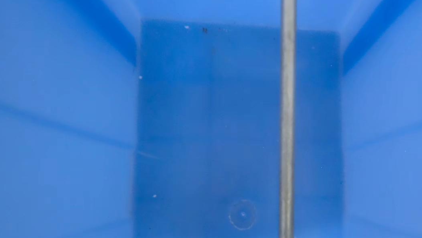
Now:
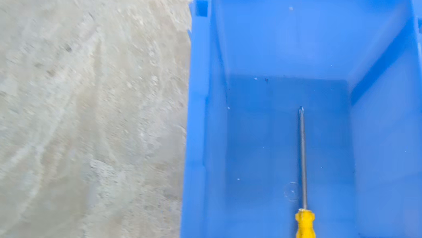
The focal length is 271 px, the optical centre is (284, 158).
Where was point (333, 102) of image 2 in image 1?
[314, 69]
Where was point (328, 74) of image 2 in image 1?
[307, 22]
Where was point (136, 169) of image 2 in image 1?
out of view
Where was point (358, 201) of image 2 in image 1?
[346, 232]
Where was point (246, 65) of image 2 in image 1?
[161, 3]
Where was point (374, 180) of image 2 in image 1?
[373, 213]
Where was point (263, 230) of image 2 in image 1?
out of view
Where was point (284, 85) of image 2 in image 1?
[234, 39]
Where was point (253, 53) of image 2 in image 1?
out of view
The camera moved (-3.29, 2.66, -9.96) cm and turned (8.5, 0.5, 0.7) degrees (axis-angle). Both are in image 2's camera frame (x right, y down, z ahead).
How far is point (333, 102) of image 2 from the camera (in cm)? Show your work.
Match in image 1: (314, 69)
Lens distortion: small, but non-square pixels can throw off triangulation
Depth by eye: about 27.7 cm
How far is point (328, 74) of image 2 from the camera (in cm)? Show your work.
Match in image 1: (307, 22)
Lens distortion: small, but non-square pixels can throw off triangulation
Depth by eye: about 27.4 cm
